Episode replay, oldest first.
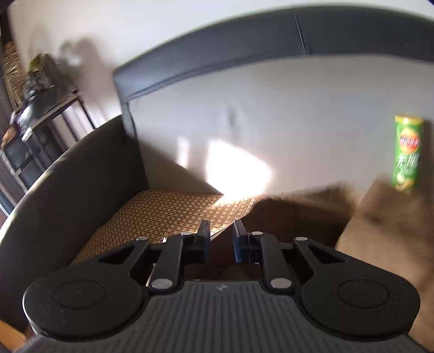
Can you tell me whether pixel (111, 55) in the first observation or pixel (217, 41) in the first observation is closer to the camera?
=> pixel (217, 41) in the first observation
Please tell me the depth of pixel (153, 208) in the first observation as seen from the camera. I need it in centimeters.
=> 60.4
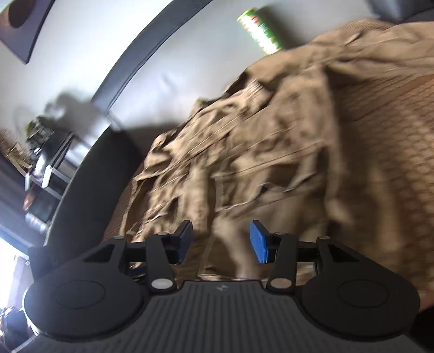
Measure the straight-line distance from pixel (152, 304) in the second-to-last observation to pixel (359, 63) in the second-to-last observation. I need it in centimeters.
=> 46.1
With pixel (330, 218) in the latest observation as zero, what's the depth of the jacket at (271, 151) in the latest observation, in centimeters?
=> 11.2
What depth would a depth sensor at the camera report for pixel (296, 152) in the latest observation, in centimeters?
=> 24.7
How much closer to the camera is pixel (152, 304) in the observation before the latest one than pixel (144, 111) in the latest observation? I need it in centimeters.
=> 78.7
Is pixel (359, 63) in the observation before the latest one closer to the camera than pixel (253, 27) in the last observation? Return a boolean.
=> true
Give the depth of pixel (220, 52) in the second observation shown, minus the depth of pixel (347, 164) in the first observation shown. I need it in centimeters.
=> 21.9
